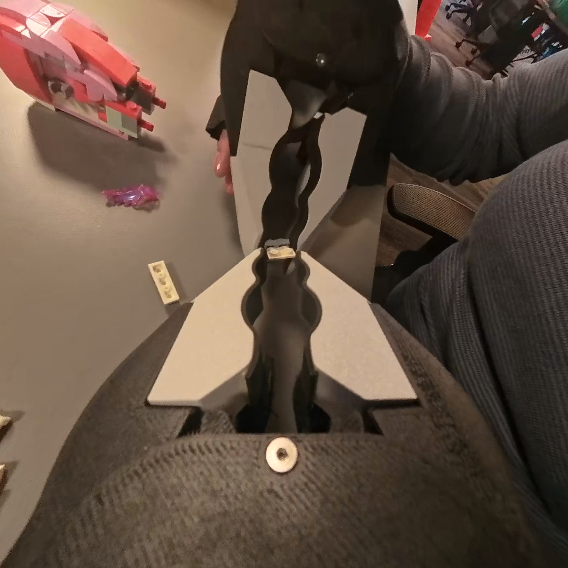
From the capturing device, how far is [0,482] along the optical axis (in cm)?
9.4

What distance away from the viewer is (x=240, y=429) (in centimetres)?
13.1

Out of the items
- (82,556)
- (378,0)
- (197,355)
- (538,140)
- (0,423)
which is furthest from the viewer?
(538,140)

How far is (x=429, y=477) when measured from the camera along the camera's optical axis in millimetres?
48

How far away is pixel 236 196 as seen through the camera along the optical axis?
145mm

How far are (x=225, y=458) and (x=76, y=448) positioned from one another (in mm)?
33

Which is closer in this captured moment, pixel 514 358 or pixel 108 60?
pixel 108 60

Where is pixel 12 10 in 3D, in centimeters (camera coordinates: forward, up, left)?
(11.5, 12.4, 12.3)

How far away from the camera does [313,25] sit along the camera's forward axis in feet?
0.399

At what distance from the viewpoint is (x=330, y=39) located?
12.5 centimetres

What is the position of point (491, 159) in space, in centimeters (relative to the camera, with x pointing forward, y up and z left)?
(27.8, 13.6, -22.6)

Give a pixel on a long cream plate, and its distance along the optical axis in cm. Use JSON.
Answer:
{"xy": [163, 281], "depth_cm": 14.1}

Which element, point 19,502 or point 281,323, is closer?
point 19,502

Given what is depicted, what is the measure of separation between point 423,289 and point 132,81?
289 millimetres

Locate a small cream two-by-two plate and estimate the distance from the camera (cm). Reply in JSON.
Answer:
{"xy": [280, 253], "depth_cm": 14.8}

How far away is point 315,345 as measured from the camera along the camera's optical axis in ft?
0.258

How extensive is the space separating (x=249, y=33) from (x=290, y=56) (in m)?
0.021

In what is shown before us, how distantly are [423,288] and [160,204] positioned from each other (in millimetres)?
254

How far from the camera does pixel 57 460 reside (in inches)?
4.00
